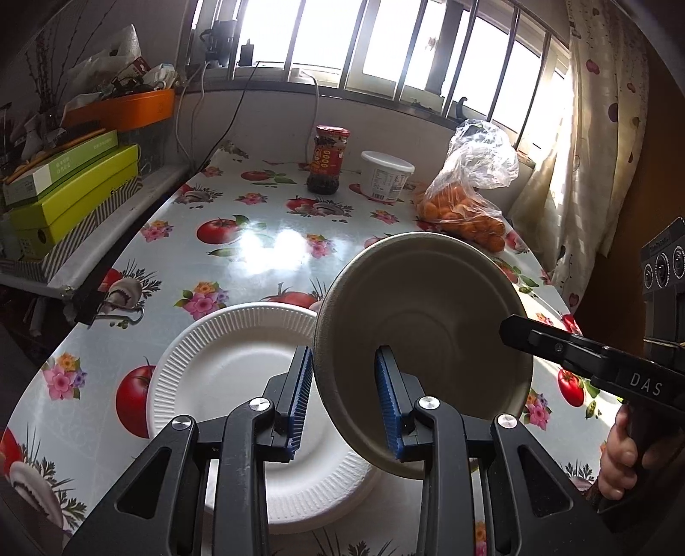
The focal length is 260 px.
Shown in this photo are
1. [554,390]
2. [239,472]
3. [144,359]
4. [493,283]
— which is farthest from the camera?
[554,390]

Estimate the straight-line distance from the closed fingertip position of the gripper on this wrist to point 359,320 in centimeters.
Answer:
2.1

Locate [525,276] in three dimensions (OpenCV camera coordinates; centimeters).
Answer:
(38.1, -2.2, 44.5)

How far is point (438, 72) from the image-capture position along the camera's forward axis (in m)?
0.54

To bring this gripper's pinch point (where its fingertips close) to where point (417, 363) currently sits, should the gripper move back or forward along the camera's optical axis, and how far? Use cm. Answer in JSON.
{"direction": "forward", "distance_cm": 2.1}

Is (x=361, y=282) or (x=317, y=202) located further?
(x=317, y=202)

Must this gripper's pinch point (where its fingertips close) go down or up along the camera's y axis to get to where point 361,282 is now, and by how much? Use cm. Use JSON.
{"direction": "up", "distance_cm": 3.7}

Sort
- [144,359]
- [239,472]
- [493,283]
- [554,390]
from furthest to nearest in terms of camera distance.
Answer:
[554,390], [144,359], [493,283], [239,472]

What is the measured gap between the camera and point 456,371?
0.15 m

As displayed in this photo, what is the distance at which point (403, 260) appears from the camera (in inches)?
5.74

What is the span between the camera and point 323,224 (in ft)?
1.34

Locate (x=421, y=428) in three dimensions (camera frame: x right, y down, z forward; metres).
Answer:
(0.025, 0.044, 0.071)

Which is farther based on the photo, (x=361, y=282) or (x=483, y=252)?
(x=483, y=252)

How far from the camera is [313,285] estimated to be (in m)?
0.30

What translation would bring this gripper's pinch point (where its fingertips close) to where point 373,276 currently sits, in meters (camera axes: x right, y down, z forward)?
(0.018, -0.040, 0.008)

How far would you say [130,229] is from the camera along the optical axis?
1.158 feet

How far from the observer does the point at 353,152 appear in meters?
0.61

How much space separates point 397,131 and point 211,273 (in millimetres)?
572

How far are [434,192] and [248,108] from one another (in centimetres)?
47.8

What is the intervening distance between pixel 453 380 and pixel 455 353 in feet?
0.06

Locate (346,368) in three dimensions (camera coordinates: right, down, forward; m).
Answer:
(0.003, 0.039, 0.122)

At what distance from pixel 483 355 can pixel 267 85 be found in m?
0.68

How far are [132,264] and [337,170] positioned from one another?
39.7 centimetres

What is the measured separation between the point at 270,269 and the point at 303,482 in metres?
0.23

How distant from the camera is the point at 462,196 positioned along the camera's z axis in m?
0.48

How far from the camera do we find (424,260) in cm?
14.9

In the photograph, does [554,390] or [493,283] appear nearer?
[493,283]
